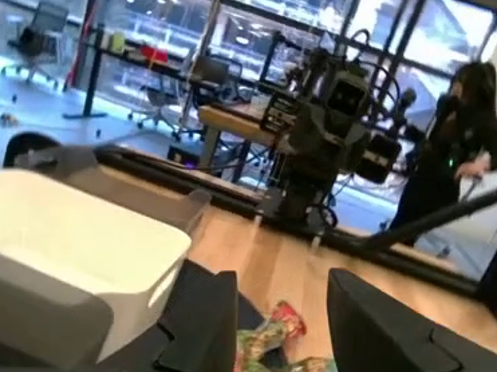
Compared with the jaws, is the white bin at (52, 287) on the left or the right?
left
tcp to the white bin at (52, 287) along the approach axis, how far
146 millimeters
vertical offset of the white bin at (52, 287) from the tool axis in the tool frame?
down: 81 millimeters
